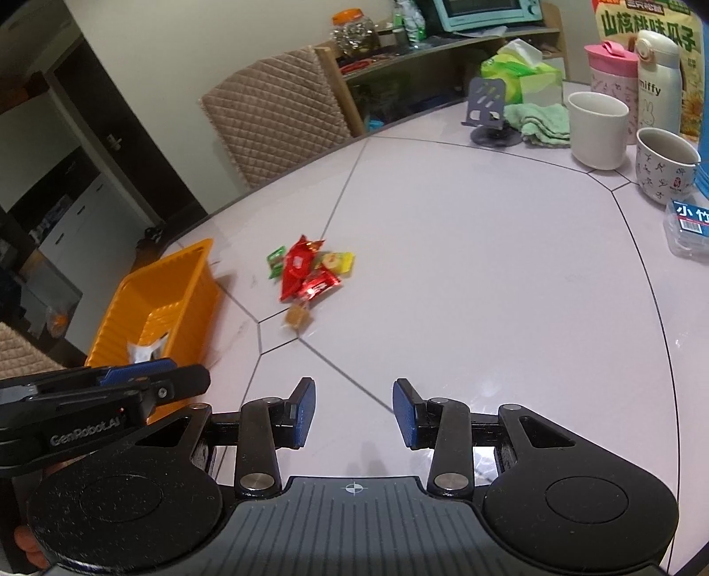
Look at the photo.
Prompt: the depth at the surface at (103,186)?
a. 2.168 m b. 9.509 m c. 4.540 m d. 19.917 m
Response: a

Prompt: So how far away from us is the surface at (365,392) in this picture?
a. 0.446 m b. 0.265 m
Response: b

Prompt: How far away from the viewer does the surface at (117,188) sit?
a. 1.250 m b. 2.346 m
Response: b

